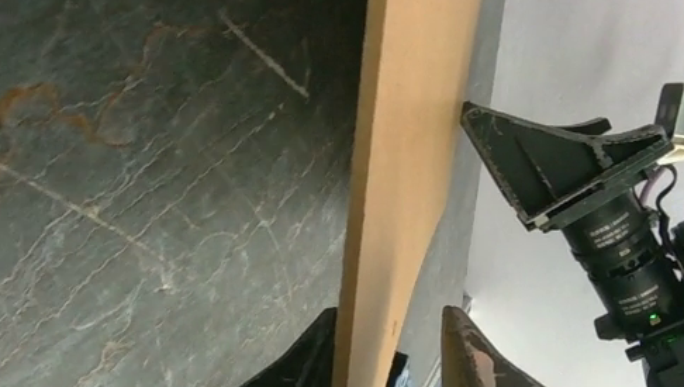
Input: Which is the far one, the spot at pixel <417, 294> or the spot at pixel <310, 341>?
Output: The spot at pixel <417, 294>.
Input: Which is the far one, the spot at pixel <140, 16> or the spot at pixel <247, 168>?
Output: The spot at pixel <247, 168>.
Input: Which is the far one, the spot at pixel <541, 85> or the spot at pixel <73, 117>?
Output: The spot at pixel <541, 85>.
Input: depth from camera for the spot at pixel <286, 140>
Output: 0.26 m.
